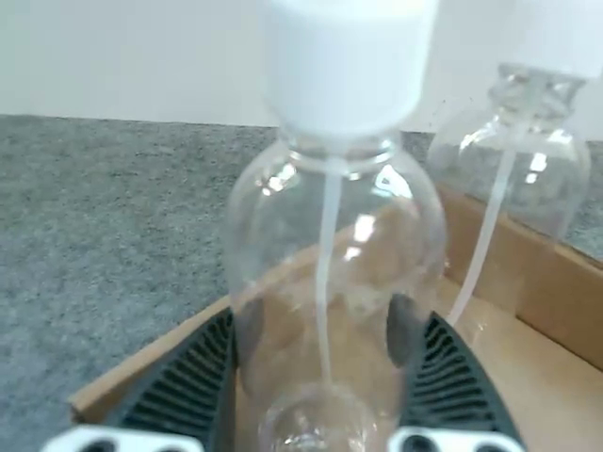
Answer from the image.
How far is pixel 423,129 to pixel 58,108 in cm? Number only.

26.3

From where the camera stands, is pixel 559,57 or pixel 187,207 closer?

pixel 187,207

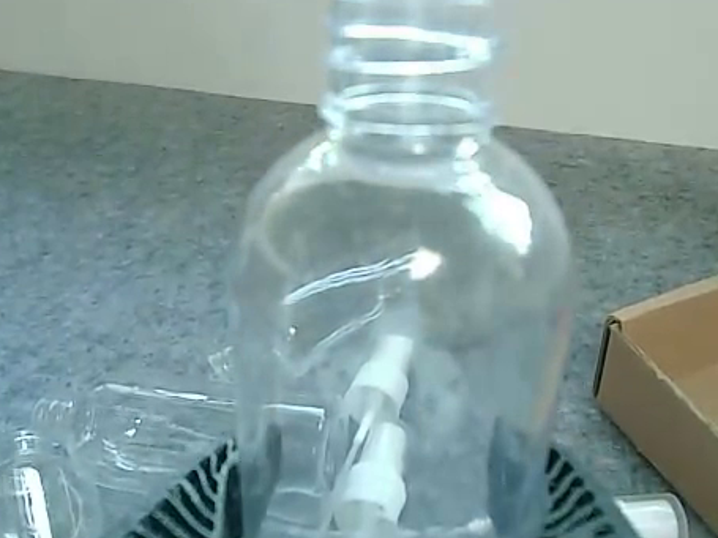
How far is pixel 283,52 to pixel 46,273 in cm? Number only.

23.7

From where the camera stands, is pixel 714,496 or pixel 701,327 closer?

pixel 714,496

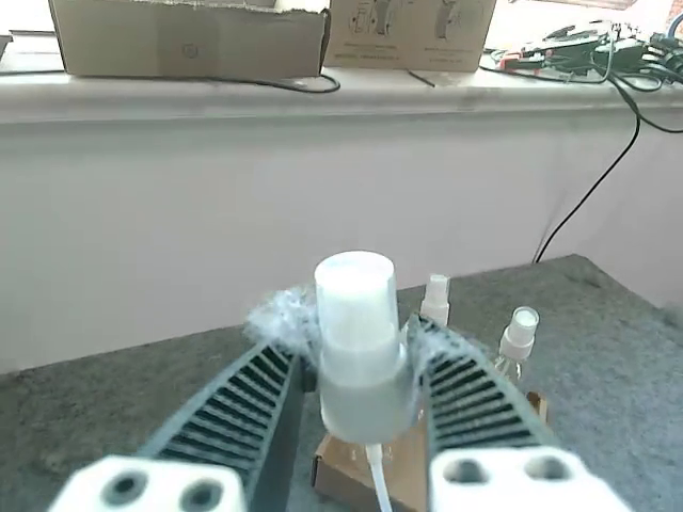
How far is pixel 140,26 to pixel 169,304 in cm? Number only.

25.2

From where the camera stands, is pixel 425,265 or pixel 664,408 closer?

pixel 664,408

